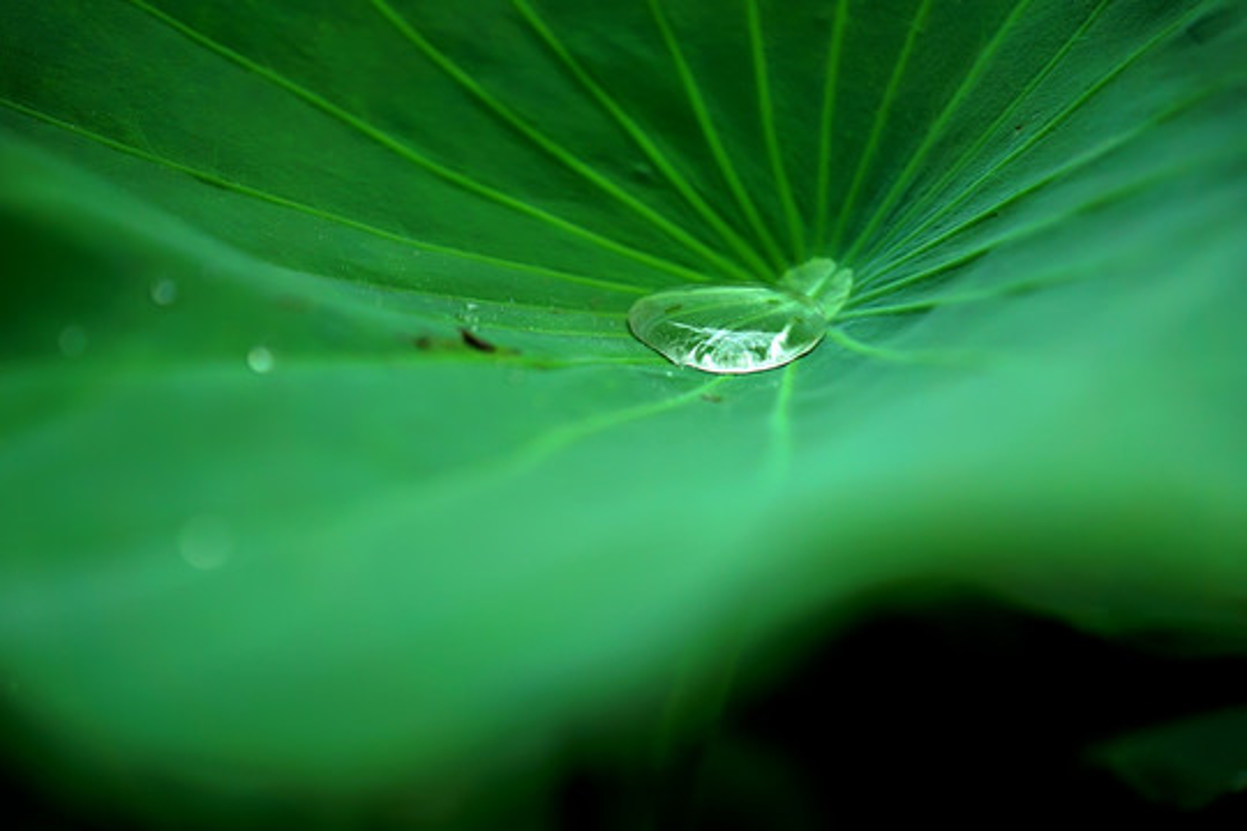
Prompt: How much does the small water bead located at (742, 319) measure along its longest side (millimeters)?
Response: 30 mm.

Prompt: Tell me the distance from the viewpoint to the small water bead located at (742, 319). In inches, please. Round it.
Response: 9 in.

